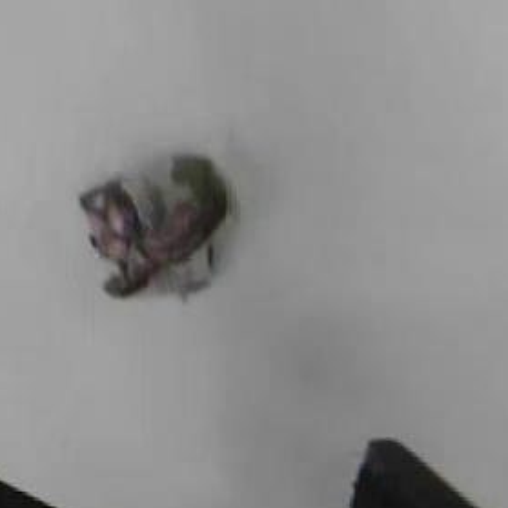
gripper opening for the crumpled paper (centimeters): 4.3
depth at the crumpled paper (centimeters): 25.7
